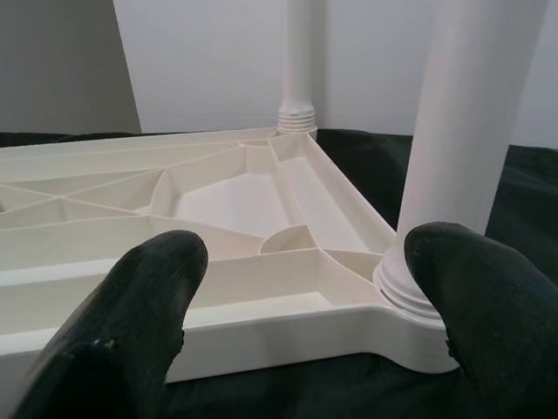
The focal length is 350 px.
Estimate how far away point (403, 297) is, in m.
0.158
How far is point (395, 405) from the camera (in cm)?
15.7
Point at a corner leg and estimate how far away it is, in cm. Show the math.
Location: (457, 131)
Edges: (413, 141), (502, 166)
Apparent size = √((502 - 413)² + (166 - 141)²) = 92 px
True size ≈ 3.6 cm
Depth = focal length · true size / apparent size = 350 · 3.6 / 92 = 13.7 cm
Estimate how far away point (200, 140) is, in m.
0.398
